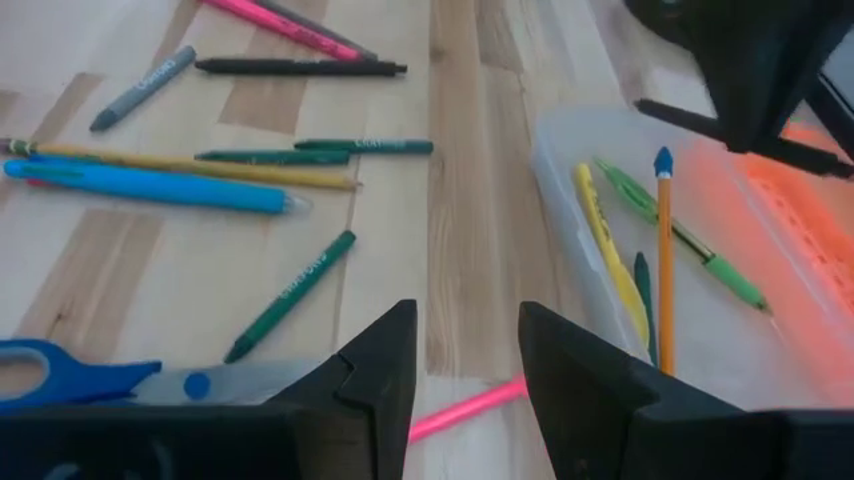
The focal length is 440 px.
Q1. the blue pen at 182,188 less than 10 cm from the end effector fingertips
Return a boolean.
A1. False

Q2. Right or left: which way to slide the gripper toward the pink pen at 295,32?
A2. Pretty sure it's left.

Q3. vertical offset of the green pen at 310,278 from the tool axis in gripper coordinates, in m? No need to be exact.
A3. You'd move 0.04 m down.

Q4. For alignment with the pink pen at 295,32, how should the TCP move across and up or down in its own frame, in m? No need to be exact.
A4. Move 0.11 m left and 0.09 m up.

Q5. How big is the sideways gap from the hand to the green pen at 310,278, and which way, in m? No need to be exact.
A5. Roughly 0.07 m left.

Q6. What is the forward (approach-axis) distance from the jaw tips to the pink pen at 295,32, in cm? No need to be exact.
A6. Roughly 26 cm.

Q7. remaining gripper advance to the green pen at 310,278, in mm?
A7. Looks like 102 mm.

